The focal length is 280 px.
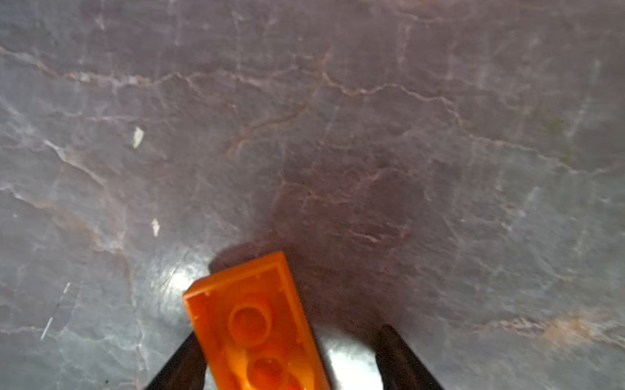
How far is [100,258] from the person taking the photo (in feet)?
0.311

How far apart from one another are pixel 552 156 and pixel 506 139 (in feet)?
0.049

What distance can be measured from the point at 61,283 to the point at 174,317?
1.71 inches

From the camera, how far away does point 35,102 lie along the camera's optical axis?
0.086 meters

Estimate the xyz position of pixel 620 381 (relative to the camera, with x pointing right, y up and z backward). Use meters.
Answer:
(0.103, -0.058, -0.105)

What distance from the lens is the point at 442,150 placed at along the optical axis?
9.1 cm

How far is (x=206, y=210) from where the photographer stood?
0.093 m

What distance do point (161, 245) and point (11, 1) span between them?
88 mm

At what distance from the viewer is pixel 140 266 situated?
0.096 meters

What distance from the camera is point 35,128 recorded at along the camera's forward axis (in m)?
0.087

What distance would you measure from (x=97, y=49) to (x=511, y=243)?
0.147 meters

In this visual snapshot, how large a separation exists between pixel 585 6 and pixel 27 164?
18.3cm

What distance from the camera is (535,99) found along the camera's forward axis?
89 millimetres

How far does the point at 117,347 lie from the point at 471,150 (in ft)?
0.456

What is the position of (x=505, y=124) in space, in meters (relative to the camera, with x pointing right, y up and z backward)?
(0.059, 0.021, -0.090)

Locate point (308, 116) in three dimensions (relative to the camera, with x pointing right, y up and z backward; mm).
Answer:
(-2, 24, -89)

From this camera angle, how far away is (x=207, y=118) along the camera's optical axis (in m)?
0.088

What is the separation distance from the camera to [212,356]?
0.282ft
